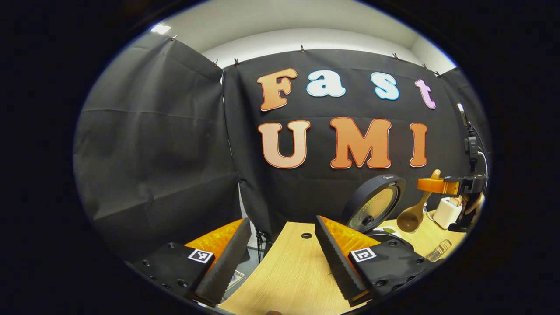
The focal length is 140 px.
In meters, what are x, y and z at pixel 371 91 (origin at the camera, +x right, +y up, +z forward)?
(0.536, 0.452, 0.603)

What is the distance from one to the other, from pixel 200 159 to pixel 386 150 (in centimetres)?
102.5

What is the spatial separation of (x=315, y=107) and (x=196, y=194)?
2.723ft

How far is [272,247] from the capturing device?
54.0 centimetres

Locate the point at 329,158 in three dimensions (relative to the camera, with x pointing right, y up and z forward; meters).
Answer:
(0.269, 0.004, 0.734)

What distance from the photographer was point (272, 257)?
1.496 feet

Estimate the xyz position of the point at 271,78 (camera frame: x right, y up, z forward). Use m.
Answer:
(-0.055, 0.617, 0.792)

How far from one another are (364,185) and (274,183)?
26.82 inches

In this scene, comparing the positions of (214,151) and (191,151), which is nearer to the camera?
(191,151)

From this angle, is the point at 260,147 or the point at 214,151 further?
the point at 260,147

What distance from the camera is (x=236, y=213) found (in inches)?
36.03

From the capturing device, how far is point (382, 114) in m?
0.599

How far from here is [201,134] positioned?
69.0cm

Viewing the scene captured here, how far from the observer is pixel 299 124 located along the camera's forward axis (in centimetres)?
77.0

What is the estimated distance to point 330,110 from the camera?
70.1 centimetres

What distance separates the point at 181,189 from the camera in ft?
1.676

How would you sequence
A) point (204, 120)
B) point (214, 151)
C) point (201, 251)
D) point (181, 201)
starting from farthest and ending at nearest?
point (214, 151) > point (204, 120) > point (181, 201) > point (201, 251)

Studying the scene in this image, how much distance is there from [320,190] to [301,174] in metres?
0.158

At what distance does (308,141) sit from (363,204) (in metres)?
0.547

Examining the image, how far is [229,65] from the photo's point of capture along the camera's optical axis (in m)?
0.876

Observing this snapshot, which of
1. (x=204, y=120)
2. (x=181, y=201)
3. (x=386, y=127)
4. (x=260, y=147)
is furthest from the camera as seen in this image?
(x=260, y=147)

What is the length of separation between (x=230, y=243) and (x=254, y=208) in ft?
3.270

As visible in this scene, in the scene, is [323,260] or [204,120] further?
[204,120]
